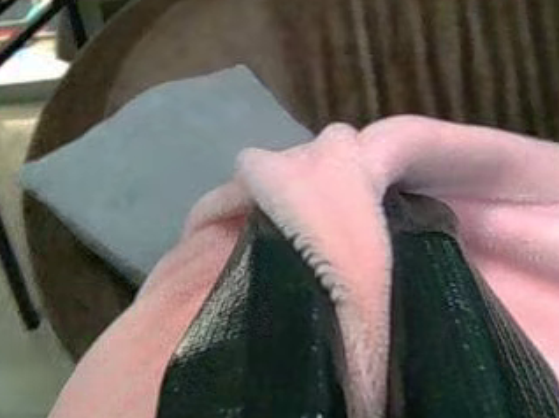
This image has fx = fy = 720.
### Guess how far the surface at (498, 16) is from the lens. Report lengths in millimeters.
767 millimeters

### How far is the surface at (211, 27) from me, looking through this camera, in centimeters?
75.0 centimeters

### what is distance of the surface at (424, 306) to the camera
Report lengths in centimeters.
6.6 centimeters

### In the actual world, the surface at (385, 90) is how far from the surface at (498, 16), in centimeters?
14.6 centimeters

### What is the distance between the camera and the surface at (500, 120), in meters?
0.780 meters

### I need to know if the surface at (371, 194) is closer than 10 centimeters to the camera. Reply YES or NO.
YES

